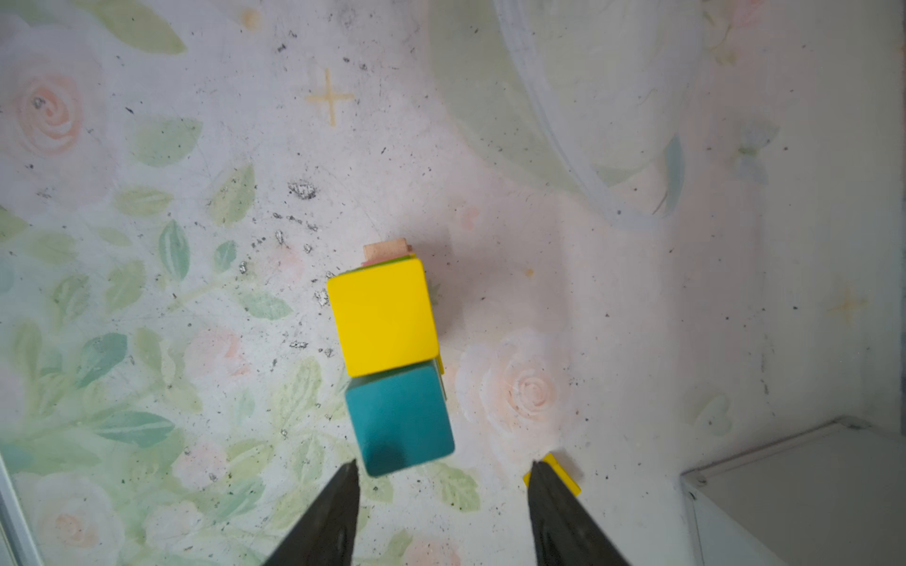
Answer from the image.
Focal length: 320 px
How far does the arm still need to advance before the fingertips are even with the teal cube located at <394, 402>? Measure in centimeters.
Around 1.5 cm
Can you confirm the jaws are lined up with the teal cube located at <394, 402> to within 4.1 cm? (Y/N)
Y
find the forward offset of the yellow slab located at <379, 297> from the fingertips along the approach axis
Measure in centimeters.
Around 2.5 cm
need the TCP aimed at the yellow slab located at <379, 297>, camera frame up or down?
Up
What direction, left or right, puts the gripper in line with the yellow slab located at <379, 297>?
Left
